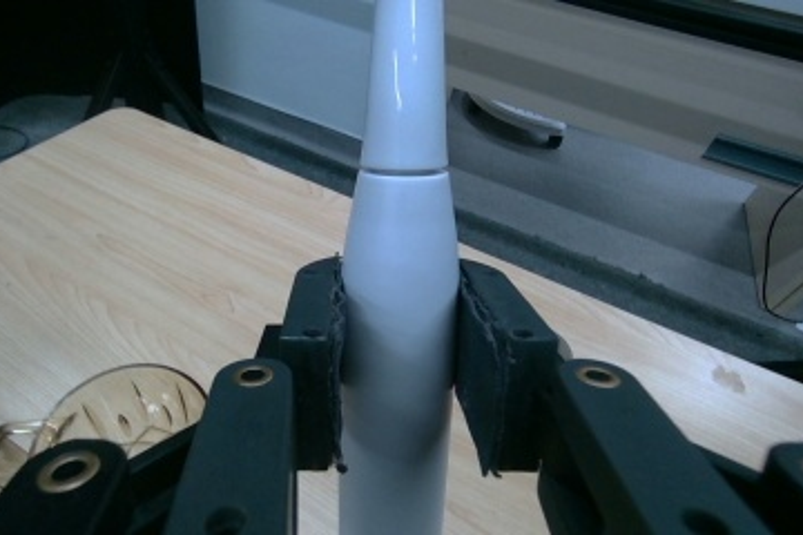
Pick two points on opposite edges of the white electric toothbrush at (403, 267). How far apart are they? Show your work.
True size ≈ 2.2 cm
Opposite edges: (344, 267), (458, 268)
Size in pixels = sqrt((458 - 344)^2 + (268 - 267)^2) = 114 px
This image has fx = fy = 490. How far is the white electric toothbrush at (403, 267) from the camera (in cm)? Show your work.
Depth = focal length * true size / size in pixels = 490 * 2.2 / 114 = 9.5 cm
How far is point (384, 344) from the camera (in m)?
0.091
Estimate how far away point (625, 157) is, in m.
1.828
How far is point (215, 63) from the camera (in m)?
1.676
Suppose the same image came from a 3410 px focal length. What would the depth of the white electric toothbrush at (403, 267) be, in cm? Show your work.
Depth = focal length * true size / size in pixels = 3410 * 2.2 / 114 = 65.8 cm
